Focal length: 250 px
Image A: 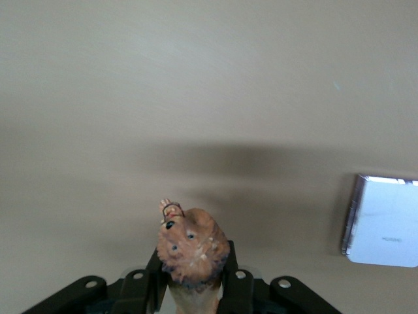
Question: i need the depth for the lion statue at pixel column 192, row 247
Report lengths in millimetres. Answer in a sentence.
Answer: Seen from the camera, the lion statue at pixel column 192, row 247 lies at a depth of 119 millimetres.

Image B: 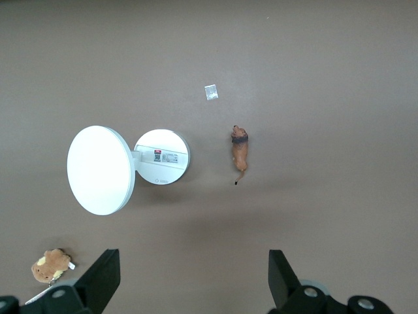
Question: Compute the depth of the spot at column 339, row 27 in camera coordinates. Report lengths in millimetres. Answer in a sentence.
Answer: The estimated depth of the spot at column 339, row 27 from the camera is 528 millimetres.

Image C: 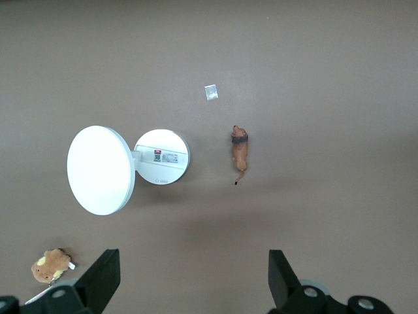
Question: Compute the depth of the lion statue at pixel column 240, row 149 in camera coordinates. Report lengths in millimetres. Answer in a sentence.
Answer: The lion statue at pixel column 240, row 149 sits 514 millimetres from the camera.

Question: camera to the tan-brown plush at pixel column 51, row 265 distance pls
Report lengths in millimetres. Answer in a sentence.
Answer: The distance from the camera to the tan-brown plush at pixel column 51, row 265 is 586 millimetres.

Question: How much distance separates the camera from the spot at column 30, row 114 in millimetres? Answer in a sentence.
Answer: The camera is separated from the spot at column 30, row 114 by 579 millimetres.

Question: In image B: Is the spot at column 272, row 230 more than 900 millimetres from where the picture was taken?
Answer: No

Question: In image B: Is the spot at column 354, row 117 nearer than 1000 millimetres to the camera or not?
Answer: Yes

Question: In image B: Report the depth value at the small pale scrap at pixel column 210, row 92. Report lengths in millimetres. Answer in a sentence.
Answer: The camera sees the small pale scrap at pixel column 210, row 92 at a depth of 555 millimetres.

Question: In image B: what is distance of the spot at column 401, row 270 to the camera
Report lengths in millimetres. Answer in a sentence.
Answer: Seen from the camera, the spot at column 401, row 270 lies at a depth of 581 millimetres.

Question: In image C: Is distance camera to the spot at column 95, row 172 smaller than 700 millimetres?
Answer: Yes

